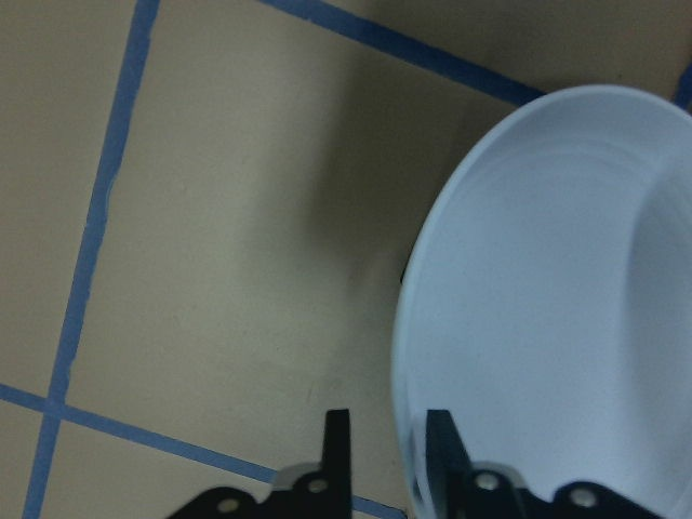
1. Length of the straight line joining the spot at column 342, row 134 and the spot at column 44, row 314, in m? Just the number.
0.179
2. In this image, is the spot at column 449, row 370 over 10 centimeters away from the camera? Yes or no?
yes
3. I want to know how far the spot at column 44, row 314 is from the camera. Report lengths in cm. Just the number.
25.9
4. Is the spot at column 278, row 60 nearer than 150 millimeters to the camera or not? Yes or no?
no
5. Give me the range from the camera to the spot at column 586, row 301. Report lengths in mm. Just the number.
227
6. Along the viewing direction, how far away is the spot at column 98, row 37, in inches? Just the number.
8.8
